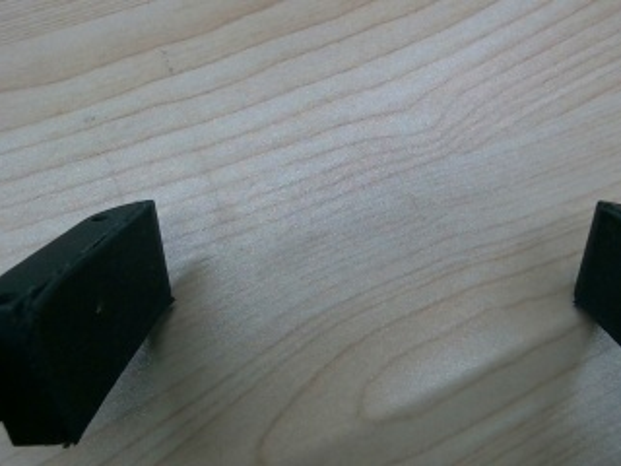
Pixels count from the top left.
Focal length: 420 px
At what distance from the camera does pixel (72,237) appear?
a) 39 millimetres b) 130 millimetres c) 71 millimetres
c) 71 millimetres
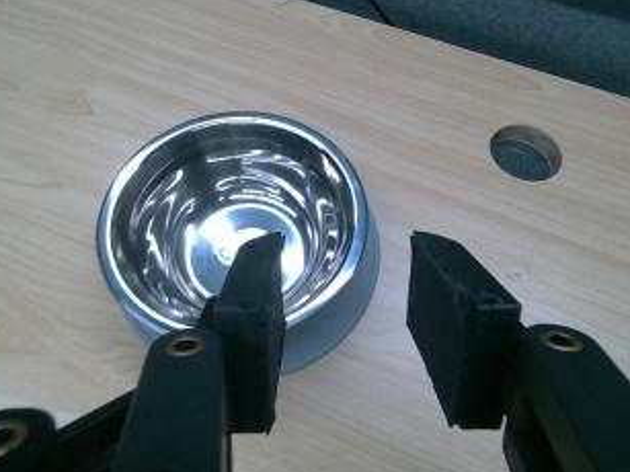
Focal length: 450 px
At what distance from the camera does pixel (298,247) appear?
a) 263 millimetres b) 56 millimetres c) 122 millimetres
a) 263 millimetres
